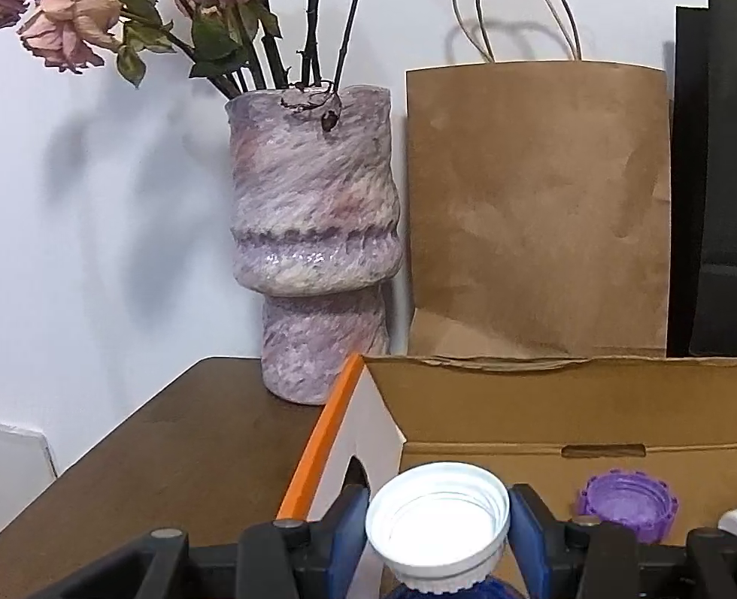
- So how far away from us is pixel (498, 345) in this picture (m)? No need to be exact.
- Approximately 0.43 m.
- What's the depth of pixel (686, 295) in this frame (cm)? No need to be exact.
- Approximately 36 cm.
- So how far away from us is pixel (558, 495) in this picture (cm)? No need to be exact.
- Approximately 30 cm.
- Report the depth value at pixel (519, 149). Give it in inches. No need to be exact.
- Approximately 16 in.
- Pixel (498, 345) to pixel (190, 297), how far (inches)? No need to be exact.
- Approximately 13 in.
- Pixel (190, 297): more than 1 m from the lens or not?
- No.
